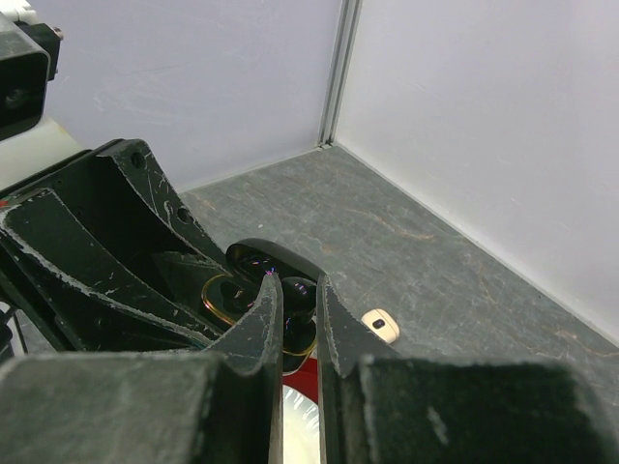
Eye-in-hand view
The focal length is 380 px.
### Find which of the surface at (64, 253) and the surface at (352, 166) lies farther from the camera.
The surface at (352, 166).

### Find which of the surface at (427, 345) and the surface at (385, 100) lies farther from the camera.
The surface at (385, 100).

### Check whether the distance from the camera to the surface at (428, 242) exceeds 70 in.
No.

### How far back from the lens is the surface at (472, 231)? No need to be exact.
29 in.

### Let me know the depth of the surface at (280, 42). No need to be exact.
29 in.

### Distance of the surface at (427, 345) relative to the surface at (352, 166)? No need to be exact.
18 in.

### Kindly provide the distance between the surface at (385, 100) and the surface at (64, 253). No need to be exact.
31 in.

